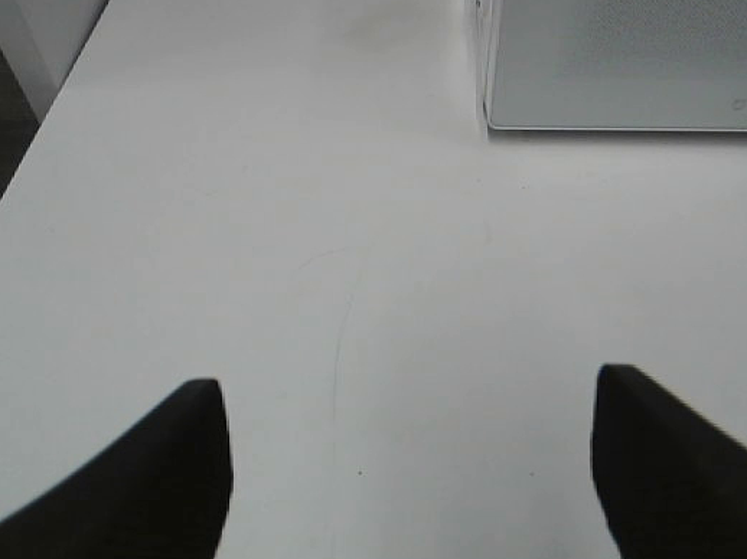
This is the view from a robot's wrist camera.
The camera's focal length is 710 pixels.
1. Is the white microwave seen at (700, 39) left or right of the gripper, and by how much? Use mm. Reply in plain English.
In the left-right direction, the white microwave seen at (700, 39) is displaced from the claw by 190 millimetres to the right.
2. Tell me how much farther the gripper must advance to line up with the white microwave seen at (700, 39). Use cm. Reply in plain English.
The axial distance from the jaws to the white microwave seen at (700, 39) is 37.4 centimetres.
